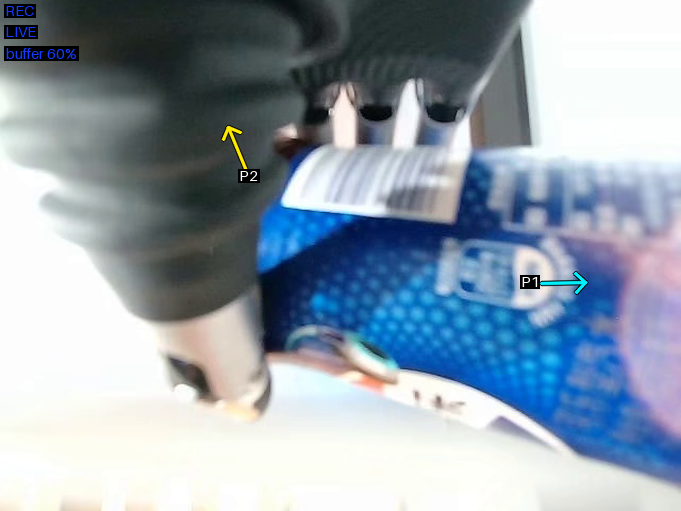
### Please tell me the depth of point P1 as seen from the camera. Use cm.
7.0 cm

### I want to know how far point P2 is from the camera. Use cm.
5.2 cm

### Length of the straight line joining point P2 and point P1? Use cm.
7.6 cm

